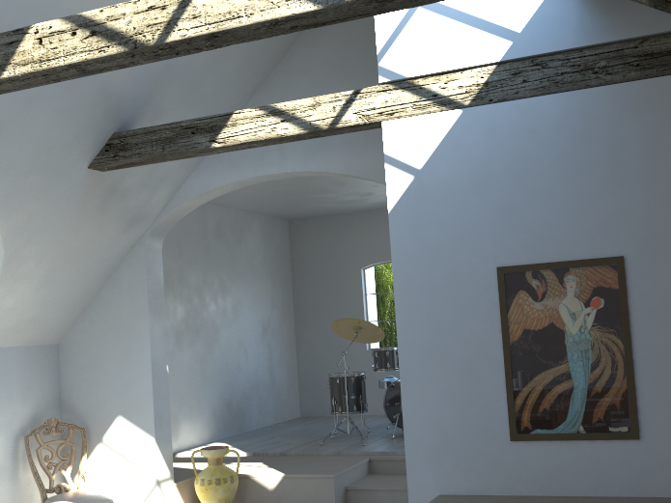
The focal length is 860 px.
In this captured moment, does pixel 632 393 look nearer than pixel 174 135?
Yes

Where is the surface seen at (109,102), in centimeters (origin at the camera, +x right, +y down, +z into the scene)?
(-160, -105, 609)

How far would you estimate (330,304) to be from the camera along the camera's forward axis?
12.6m

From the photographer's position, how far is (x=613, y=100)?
4.99m

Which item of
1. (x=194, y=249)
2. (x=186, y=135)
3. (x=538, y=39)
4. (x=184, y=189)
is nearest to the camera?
(x=538, y=39)

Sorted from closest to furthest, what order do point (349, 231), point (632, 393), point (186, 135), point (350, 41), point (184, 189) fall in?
point (632, 393), point (186, 135), point (350, 41), point (184, 189), point (349, 231)

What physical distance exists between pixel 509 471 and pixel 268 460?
416cm

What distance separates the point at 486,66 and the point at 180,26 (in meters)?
2.23

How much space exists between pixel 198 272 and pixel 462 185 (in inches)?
225

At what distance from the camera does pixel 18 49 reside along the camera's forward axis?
13.7 ft

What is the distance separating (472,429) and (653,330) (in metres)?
1.21

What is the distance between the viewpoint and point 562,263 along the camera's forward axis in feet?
16.5

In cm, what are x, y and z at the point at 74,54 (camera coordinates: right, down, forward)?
(-122, -92, 404)

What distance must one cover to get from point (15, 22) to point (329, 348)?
821cm

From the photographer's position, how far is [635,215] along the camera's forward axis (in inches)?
193

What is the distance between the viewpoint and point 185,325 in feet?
33.0

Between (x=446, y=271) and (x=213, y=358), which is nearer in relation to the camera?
(x=446, y=271)

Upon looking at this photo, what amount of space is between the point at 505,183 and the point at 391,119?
0.87 metres

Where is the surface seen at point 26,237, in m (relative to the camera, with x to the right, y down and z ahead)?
(-2.34, -0.11, 6.51)

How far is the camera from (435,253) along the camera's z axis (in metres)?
5.35

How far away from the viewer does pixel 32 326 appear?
7.48 metres

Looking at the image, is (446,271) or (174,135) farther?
(174,135)

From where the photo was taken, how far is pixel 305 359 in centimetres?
1268
